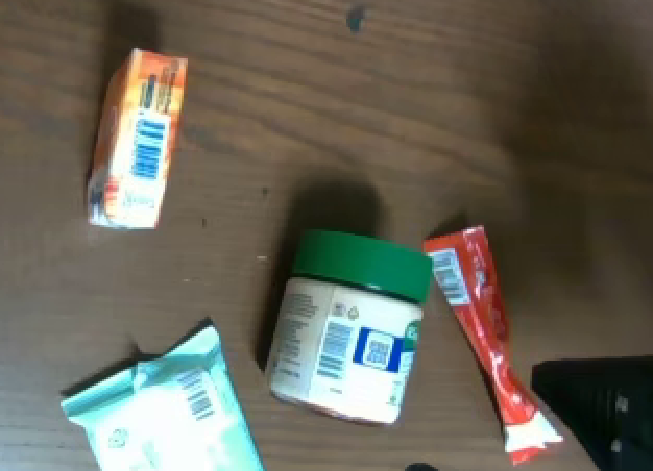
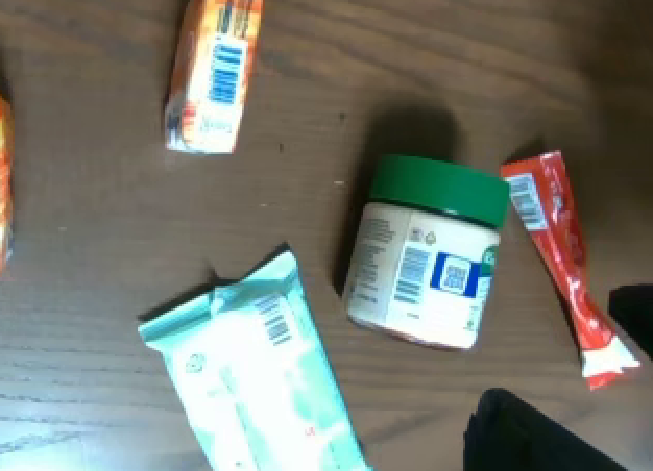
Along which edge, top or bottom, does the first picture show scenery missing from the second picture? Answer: top
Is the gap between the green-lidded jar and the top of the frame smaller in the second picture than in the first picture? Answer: yes
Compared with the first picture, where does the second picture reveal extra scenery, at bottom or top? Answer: bottom
